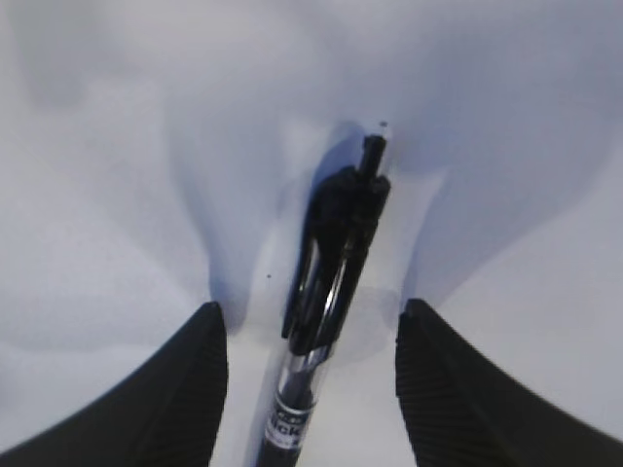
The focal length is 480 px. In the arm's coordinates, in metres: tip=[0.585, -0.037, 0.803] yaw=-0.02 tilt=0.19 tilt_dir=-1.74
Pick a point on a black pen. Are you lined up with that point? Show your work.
Black pen: pixel (327, 292)
Going straight down, the gripper lands at: (309, 314)
Offset right in the image: about 0.005 m
Offset up in the image: about 0.011 m
Image right, in the arm's axes = (cos(yaw), sin(yaw)) = (cos(-0.02), sin(-0.02)) = (1.000, -0.020)
Image up, in the arm's axes = (-sin(yaw), cos(yaw)) = (0.020, 1.000)
Move = offset right * image right + offset up * image up = 0.005 * (1.000, -0.020) + 0.011 * (0.020, 1.000) = (0.005, 0.011) m
New position = tip + move = (0.585, -0.037) + (0.005, 0.011) = (0.590, -0.026) m
Length of the move = sqrt(0.005^2 + 0.011^2) = 0.012 m
Lined up (within 0.02 m)? 0.012 < 0.02, so yes
